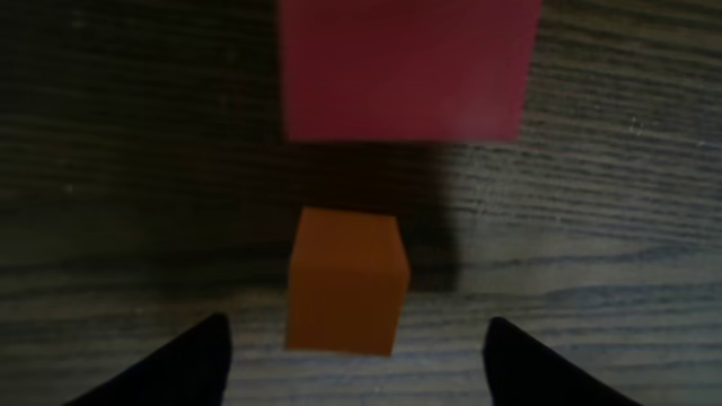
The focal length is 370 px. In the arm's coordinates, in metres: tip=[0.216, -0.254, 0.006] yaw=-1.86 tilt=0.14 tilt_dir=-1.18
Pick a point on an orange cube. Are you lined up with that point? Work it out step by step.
Orange cube: at (343, 281)
Spot straight below the gripper: (351, 300)
Offset right in the picture ≈ -0.002 m
Offset up in the picture ≈ 0.025 m
Picture right, in the arm's axes = (cos(yaw), sin(yaw)) = (cos(-1.86), sin(-1.86)) = (-0.285, -0.958)
Picture up, in the arm's axes = (-sin(yaw), cos(yaw)) = (0.958, -0.285)
Move = offset right × picture right + offset up × picture up = -0.002 × (-0.285, -0.958) + 0.025 × (0.958, -0.285) = (0.025, -0.005) m
Target = tip + move = (0.216, -0.254) + (0.025, -0.005) = (0.241, -0.259) m
Length of the move = √(0.025² + (-0.005)²) = 0.025 m
Lined up (within 0.02 m)? 0.025 ≥ 0.02, so no
